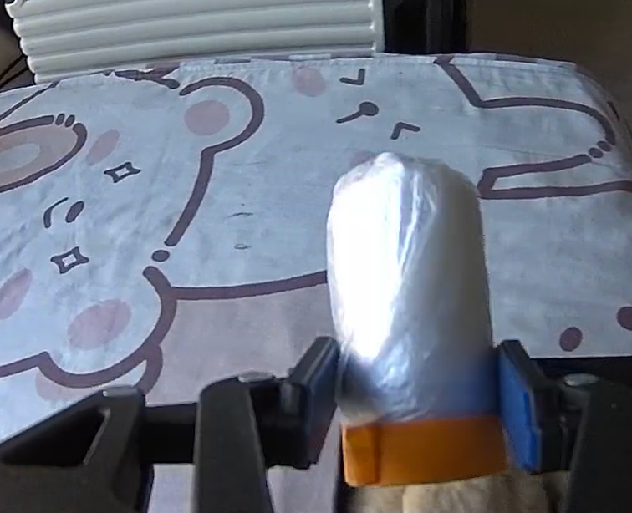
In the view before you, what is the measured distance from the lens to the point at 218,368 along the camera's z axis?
32.4 centimetres

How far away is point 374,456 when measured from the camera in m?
0.12

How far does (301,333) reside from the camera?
331 millimetres

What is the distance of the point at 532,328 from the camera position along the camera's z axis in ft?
1.05
